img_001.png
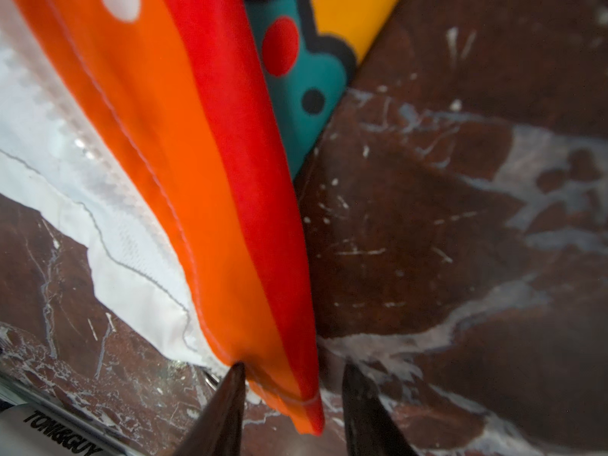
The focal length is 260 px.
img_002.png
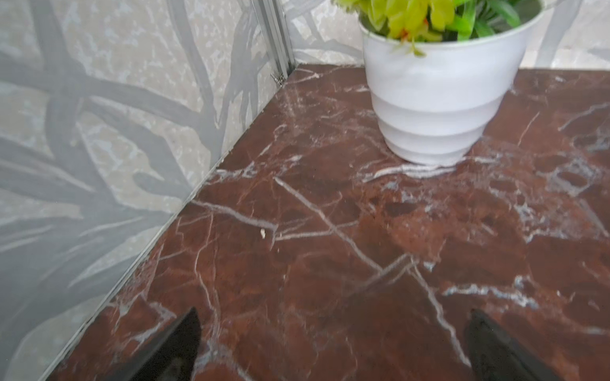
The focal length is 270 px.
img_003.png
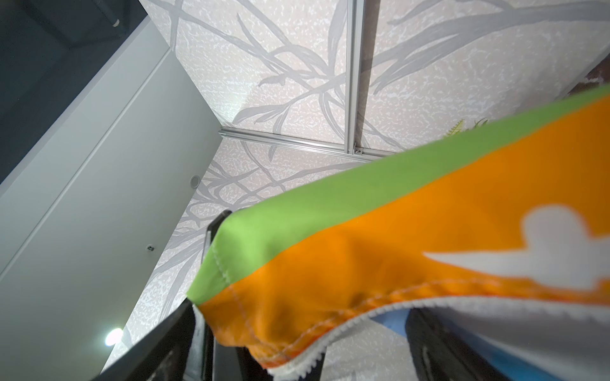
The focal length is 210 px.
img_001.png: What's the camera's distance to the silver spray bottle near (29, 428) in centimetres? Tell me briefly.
Somewhere near 19.0 centimetres.
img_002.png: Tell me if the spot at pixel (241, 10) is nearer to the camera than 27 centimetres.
no
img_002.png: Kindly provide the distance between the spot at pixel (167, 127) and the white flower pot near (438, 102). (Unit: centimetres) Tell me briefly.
Roughly 29.5 centimetres in a straight line.
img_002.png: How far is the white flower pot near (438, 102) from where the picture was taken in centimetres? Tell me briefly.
18.1 centimetres, roughly.
